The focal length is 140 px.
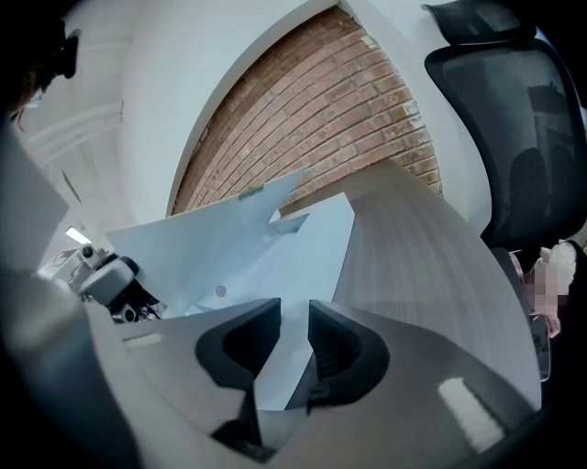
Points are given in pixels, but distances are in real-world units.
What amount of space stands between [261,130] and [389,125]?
21.90 inches

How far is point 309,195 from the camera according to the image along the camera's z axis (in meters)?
0.67

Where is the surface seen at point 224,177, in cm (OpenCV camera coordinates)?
(-47.8, -36.3, 82.1)

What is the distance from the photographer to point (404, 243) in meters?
0.16

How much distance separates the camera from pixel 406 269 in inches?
5.06

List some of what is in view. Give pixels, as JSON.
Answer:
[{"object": "raised cover", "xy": [210, 244]}]

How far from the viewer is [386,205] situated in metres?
0.24

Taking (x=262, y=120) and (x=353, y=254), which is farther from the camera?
(x=262, y=120)

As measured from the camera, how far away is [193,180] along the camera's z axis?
0.94m

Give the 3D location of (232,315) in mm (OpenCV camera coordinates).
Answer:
(-36, 47, 67)

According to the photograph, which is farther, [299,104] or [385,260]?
[299,104]

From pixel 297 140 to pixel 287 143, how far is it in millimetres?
51

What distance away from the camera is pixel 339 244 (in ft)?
0.65

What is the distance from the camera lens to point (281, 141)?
0.58 m

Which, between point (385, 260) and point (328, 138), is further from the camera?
point (328, 138)

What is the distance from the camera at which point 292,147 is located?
1.909ft

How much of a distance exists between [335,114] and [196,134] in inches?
29.29

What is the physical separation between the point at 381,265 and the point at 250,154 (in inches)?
30.32
